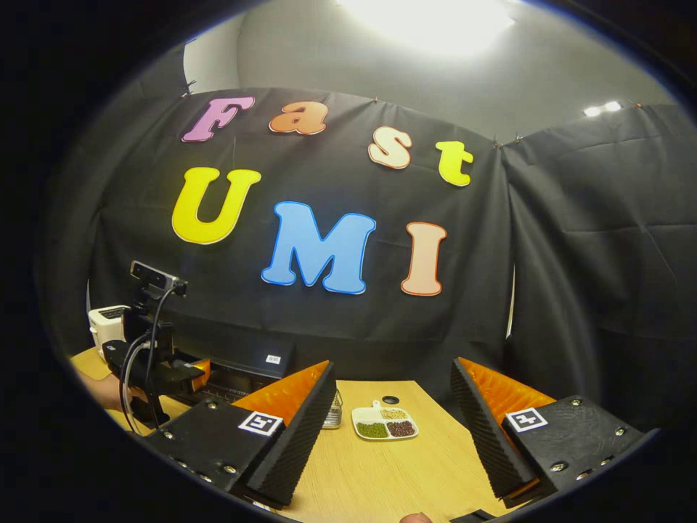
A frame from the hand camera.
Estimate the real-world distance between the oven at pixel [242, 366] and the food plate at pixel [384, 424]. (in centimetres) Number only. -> 35.2
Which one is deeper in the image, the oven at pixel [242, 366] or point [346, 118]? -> point [346, 118]
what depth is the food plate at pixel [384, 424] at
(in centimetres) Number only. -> 42.0
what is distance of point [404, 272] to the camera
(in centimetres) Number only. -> 75.9
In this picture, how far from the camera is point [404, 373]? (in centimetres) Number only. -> 72.5
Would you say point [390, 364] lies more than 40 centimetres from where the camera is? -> Yes.
